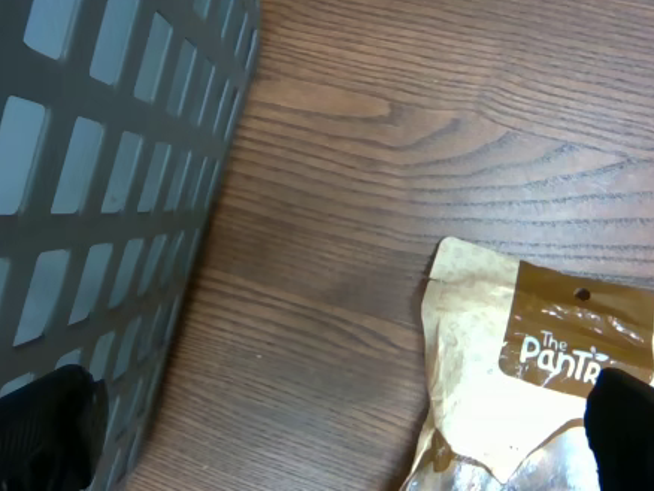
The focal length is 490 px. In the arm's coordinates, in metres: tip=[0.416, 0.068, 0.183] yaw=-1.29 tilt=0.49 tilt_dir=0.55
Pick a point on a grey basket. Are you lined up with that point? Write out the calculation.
Grey basket: pixel (54, 66)
Spot straight below the gripper: (373, 288)
Gap right in the picture ≈ -0.066 m
Gap up in the picture ≈ 0.070 m
Picture right, in the arm's axes = (cos(yaw), sin(yaw)) = (cos(-1.29), sin(-1.29)) = (0.277, -0.961)
Picture up, in the arm's axes = (-sin(yaw), cos(yaw)) = (0.961, 0.277)
Move = gap right · picture right + gap up · picture up = -0.066 · (0.277, -0.961) + 0.070 · (0.961, 0.277) = (0.049, 0.083) m
Target = tip + move = (0.416, 0.068) + (0.049, 0.083) = (0.465, 0.151) m
Length of the move = √(0.049² + 0.083²) = 0.096 m
Lined up (within 0.02 m)? 0.096 ≥ 0.02, so no
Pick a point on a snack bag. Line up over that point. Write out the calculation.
Snack bag: pixel (529, 326)
Spot straight below the gripper: (373, 288)
Gap right in the picture ≈ 0.079 m
Gap up in the picture ≈ -0.014 m
Picture right, in the arm's axes = (cos(yaw), sin(yaw)) = (cos(-1.29), sin(-1.29)) = (0.277, -0.961)
Picture up, in the arm's axes = (-sin(yaw), cos(yaw)) = (0.961, 0.277)
Move = gap right · picture right + gap up · picture up = 0.079 · (0.277, -0.961) + (-0.014) · (0.961, 0.277) = (0.008, -0.080) m
Target = tip + move = (0.416, 0.068) + (0.008, -0.080) = (0.424, -0.012) m
Length of the move = √(0.008² + (-0.080)²) = 0.080 m
Lined up before the move (within 0.02 m)? 0.080 ≥ 0.02, so no
